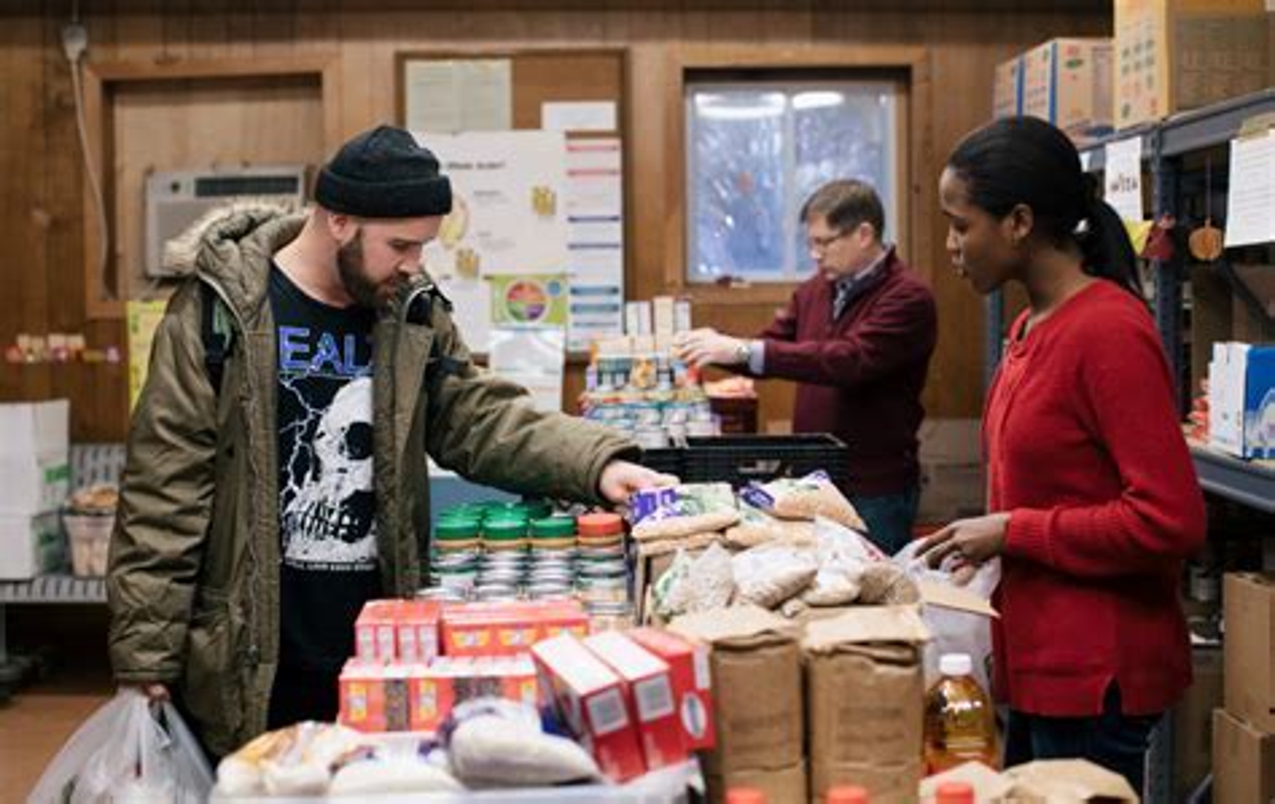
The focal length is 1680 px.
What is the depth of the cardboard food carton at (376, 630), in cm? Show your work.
Endpoints: (376, 599), (376, 660)
Physical size ≈ 7.0 cm
Size in the image = 660 - 599 = 61 px
Depth = focal length · physical size / size in the image = 1680 · 7.0 / 61 = 192.8 cm
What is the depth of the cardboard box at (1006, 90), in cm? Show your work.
Endpoints: (1009, 59), (1006, 116)
Physical size ≈ 21.4 cm
Size in the image = √((1009 - 1006)² + (116 - 59)²) = 57 px
Depth = focal length · physical size / size in the image = 1680 · 21.4 / 57 = 630.7 cm
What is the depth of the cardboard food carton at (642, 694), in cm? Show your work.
Endpoints: (612, 630), (680, 761)
Physical size ≈ 14.3 cm
Size in the image = √((680 - 612)² + (761 - 630)²) = 148 px
Depth = focal length · physical size / size in the image = 1680 · 14.3 / 148 = 162.3 cm
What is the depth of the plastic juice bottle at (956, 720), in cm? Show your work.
Endpoints: (947, 653), (958, 765)
Physical size ≈ 14.4 cm
Size in the image = √((958 - 947)² + (765 - 653)²) = 113 px
Depth = focal length · physical size / size in the image = 1680 · 14.4 / 113 = 214.1 cm
